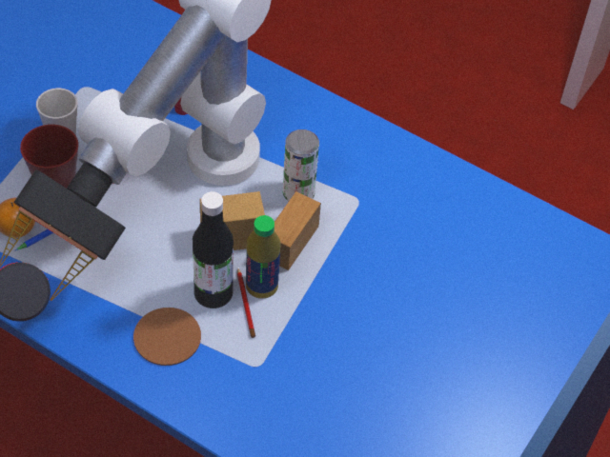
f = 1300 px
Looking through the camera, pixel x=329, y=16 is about 347 cm away.
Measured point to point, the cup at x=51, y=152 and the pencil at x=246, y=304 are 42 cm apart.
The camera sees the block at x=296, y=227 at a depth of 201 cm.
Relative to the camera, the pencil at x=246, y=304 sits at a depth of 199 cm.
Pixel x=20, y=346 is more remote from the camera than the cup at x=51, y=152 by 69 cm.
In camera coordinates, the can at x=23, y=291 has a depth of 186 cm.
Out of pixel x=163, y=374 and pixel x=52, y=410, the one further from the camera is pixel x=52, y=410.
